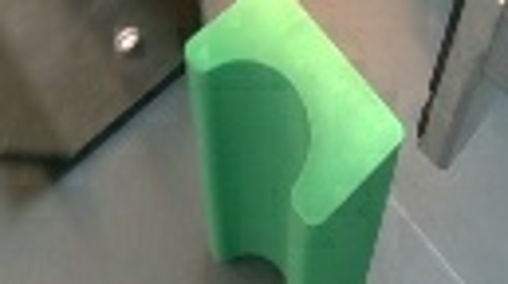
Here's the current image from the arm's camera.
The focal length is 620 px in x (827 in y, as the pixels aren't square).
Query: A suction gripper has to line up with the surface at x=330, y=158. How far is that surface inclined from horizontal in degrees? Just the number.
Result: 1
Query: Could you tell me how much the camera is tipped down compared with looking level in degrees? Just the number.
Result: 59
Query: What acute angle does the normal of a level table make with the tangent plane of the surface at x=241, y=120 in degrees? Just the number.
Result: 1
